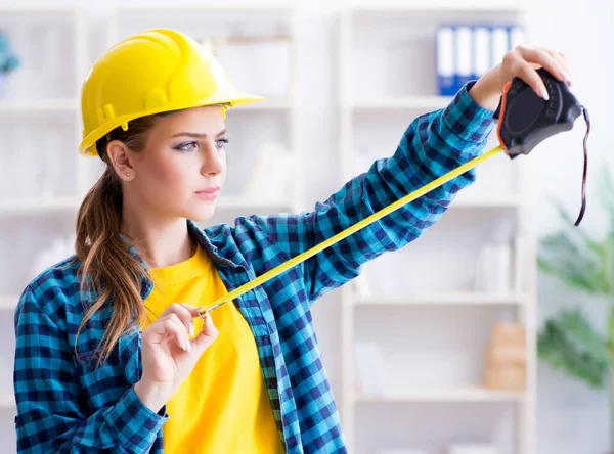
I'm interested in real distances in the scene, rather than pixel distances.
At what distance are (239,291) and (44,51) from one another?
2.93 m

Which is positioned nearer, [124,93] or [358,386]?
[124,93]

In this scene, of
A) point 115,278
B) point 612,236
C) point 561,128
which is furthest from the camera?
point 612,236

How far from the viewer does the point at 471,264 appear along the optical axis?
3828 mm

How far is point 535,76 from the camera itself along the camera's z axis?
42.5 inches

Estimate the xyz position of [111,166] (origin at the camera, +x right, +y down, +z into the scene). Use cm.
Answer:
(-35, -11, 148)

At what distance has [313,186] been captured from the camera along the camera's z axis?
380cm

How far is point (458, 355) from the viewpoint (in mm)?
3824

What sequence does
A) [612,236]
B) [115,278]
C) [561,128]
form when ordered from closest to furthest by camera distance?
[561,128], [115,278], [612,236]

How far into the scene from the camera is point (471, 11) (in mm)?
3625

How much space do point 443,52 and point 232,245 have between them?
7.64 ft

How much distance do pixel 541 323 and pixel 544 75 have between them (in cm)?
292

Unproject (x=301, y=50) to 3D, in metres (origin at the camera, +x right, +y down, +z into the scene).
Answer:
(-0.03, -0.81, 3.81)

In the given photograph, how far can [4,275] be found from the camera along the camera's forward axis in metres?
3.75

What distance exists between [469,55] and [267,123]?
3.11 ft

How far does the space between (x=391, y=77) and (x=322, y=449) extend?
8.82ft

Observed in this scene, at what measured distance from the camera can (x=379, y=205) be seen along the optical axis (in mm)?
1386

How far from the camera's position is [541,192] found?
12.6 feet

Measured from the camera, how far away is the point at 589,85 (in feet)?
12.6

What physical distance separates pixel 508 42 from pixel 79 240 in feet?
8.27

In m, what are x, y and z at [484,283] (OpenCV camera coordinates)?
(0.78, 0.25, 3.63)

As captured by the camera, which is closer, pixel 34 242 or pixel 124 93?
pixel 124 93

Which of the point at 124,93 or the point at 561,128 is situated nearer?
the point at 561,128
